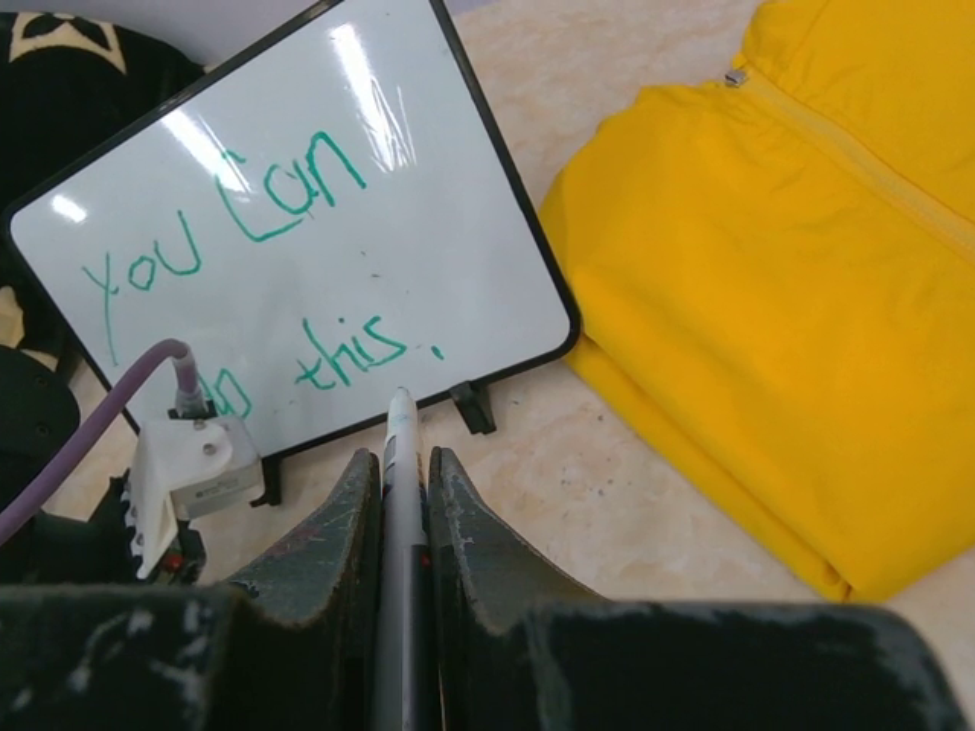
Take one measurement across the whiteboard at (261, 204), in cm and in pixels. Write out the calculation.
Real size ≈ 20.8 cm
Opposite edges: (206, 77), (359, 425)
Size in the image = √((359 - 206)² + (425 - 77)²) = 380 px
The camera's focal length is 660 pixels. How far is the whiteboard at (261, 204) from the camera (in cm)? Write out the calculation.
Depth = focal length × real size / size in the image = 660 × 20.8 / 380 = 36.1 cm
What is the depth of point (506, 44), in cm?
58.4
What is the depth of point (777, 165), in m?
0.35
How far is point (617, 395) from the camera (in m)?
0.35
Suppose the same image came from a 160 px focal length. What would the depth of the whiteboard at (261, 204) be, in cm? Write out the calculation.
Depth = focal length × real size / size in the image = 160 × 20.8 / 380 = 8.8 cm
